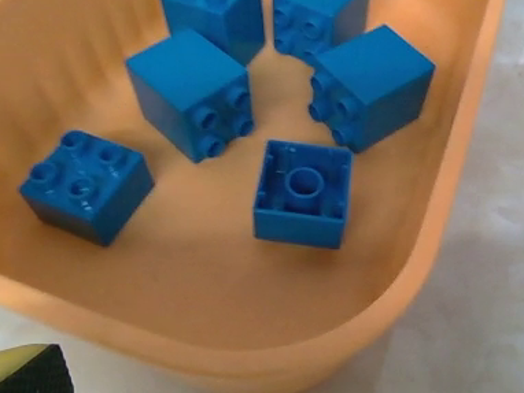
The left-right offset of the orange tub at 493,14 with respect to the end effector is 5.8 cm to the right.
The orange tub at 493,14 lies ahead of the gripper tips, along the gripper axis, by 12.6 cm.
